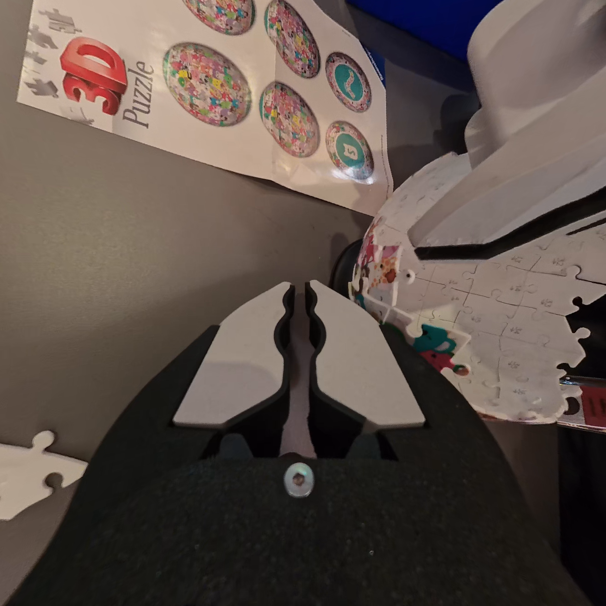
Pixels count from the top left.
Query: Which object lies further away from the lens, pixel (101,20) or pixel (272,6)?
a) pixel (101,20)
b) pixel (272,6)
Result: b
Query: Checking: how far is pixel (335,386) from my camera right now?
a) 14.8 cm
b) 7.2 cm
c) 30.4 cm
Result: b
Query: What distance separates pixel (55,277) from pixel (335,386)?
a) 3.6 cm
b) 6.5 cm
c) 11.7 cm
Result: c
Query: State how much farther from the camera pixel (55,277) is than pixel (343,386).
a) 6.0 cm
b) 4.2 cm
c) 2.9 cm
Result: c
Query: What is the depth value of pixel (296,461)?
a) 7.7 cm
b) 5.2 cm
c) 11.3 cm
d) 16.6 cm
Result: b
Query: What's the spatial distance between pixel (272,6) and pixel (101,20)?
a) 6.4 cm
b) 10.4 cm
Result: b
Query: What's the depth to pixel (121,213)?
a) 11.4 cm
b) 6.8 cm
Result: a
